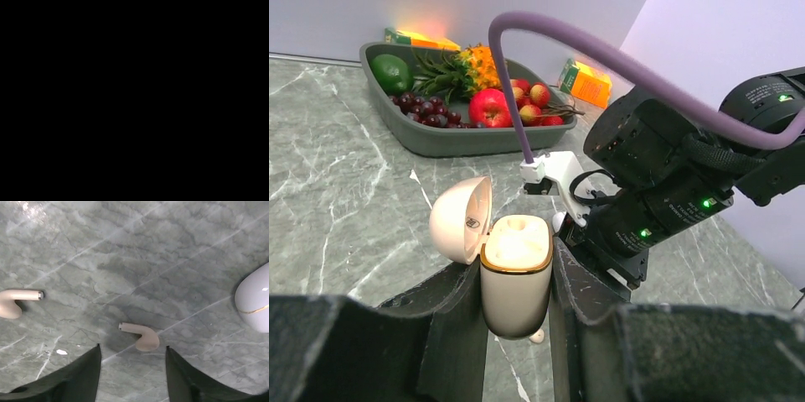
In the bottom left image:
Operator: Is the beige earbud @ (142, 337) positioned less than 3.6 cm from the arm's fingertips? Answer yes or no.
Robot: Yes.
